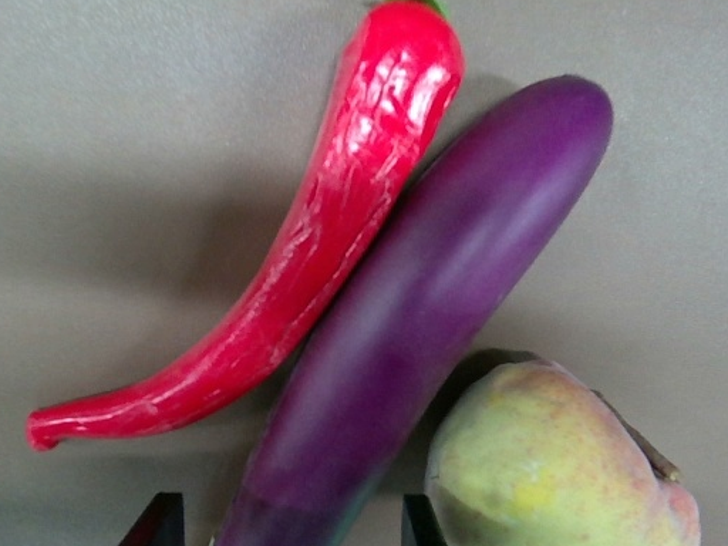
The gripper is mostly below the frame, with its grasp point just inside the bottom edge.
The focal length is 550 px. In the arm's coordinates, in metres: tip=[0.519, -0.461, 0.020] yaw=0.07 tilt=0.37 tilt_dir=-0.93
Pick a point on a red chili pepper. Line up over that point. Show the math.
Red chili pepper: at (403, 63)
Going straight down, the gripper lands at: (292, 520)
Offset right in the picture ≈ 0.032 m
Offset up in the picture ≈ 0.125 m
Picture right, in the arm's axes = (cos(yaw), sin(yaw)) = (cos(0.07), sin(0.07)) = (0.998, 0.070)
Picture up, in the arm's axes = (-sin(yaw), cos(yaw)) = (-0.070, 0.998)
Move = offset right × picture right + offset up × picture up = 0.032 × (0.998, 0.070) + 0.125 × (-0.070, 0.998) = (0.023, 0.127) m
Goal = tip + move = (0.519, -0.461) + (0.023, 0.127) = (0.542, -0.334) m
Distance to move = √(0.023² + 0.127²) = 0.129 m
Lined up before the move (within 0.02 m)? 0.129 ≥ 0.02, so no
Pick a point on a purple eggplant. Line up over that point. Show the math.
Purple eggplant: at (479, 216)
Going straight down, the gripper lands at: (292, 520)
Offset right in the picture ≈ 0.048 m
Offset up in the picture ≈ 0.091 m
Picture right, in the arm's axes = (cos(yaw), sin(yaw)) = (cos(0.07), sin(0.07)) = (0.998, 0.070)
Picture up, in the arm's axes = (-sin(yaw), cos(yaw)) = (-0.070, 0.998)
Move = offset right × picture right + offset up × picture up = 0.048 × (0.998, 0.070) + 0.091 × (-0.070, 0.998) = (0.042, 0.094) m
Goal = tip + move = (0.519, -0.461) + (0.042, 0.094) = (0.561, -0.367) m
Distance to move = √(0.042² + 0.094²) = 0.103 m
Lined up before the move (within 0.02 m)? 0.103 ≥ 0.02, so no
